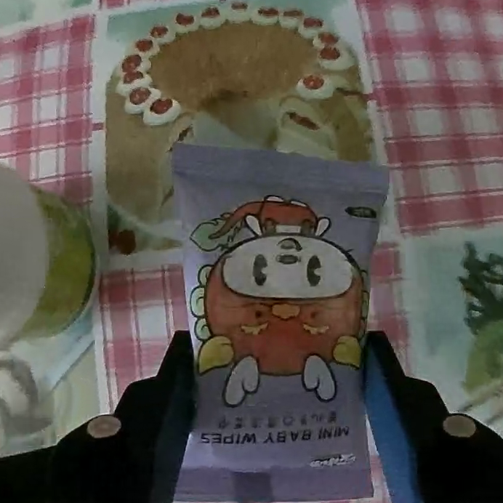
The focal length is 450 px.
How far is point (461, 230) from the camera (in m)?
0.17
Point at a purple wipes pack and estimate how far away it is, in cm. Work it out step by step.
Pixel: (279, 230)
Opposite edges: (189, 322), (365, 322)
Size in pixels = 365 - 189 = 176 px
Real size ≈ 4.4 cm
Distance from the camera = focal length · real size / size in pixels = 450 · 4.4 / 176 = 11.3 cm
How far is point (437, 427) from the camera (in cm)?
7.8
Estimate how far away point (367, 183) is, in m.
0.12
